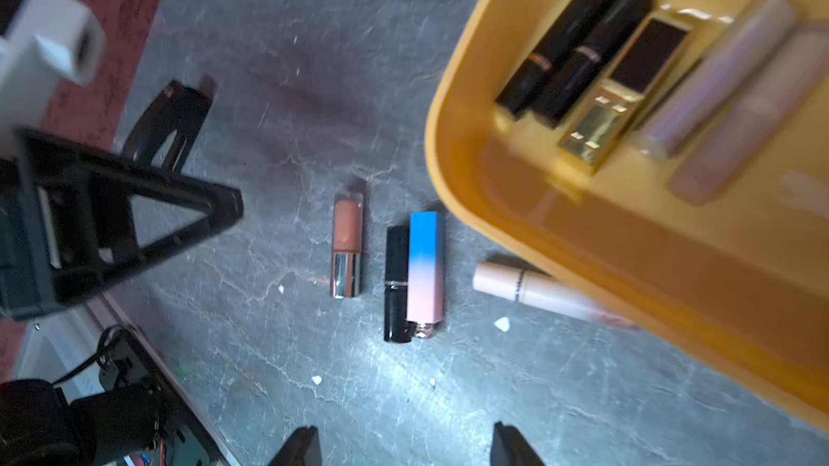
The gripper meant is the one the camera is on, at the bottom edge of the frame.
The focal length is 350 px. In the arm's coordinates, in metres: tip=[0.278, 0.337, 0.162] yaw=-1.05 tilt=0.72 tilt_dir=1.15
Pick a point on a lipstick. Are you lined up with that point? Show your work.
Lipstick: pixel (427, 221)
Going straight down, the gripper lands at: (508, 354)
Gap right in the image ≈ -0.048 m
Gap up in the image ≈ 0.081 m
Image right, in the arm's axes = (cos(yaw), sin(yaw)) = (cos(-1.05), sin(-1.05)) = (0.498, -0.867)
Image up, in the arm's axes = (-sin(yaw), cos(yaw)) = (0.867, 0.498)
Move = gap right × image right + gap up × image up = -0.048 × (0.498, -0.867) + 0.081 × (0.867, 0.498) = (0.046, 0.082) m
New position = tip + move = (0.278, 0.337) + (0.046, 0.082) = (0.324, 0.419) m
Distance to move = √(0.046² + 0.082²) = 0.094 m
Lined up (within 0.02 m)? 0.094 ≥ 0.02, so no
